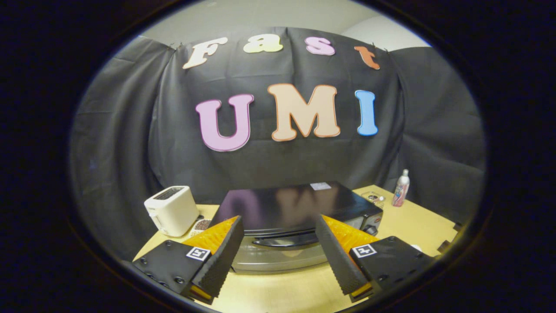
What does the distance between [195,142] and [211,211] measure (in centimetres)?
39.0

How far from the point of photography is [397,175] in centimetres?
79.0

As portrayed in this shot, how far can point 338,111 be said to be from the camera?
2.145 ft

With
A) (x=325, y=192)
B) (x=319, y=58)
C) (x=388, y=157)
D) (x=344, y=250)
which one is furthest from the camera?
(x=388, y=157)

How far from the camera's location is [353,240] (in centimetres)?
8.2

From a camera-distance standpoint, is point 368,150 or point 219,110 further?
point 368,150

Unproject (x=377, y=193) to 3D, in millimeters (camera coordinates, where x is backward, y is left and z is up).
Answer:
(-639, -536, -199)

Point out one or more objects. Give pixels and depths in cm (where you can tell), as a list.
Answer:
- small clear dish (373,198)
- reddish label (401,188): 43.4 cm
- pale wooden table (278,287)
- cream two-slot toaster (171,210): 33.2 cm

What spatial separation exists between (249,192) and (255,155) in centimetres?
31.6

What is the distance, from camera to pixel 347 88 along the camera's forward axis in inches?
24.72

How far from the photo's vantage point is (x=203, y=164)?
2.108 feet

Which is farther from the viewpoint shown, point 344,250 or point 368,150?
point 368,150

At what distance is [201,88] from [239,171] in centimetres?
53.8

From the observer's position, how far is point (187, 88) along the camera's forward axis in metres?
0.548

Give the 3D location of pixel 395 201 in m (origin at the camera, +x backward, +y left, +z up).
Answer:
(-0.463, -0.517, -0.203)

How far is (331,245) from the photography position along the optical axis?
0.087 metres

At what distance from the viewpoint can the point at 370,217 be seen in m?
0.200

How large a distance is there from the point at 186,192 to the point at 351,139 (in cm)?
82.8
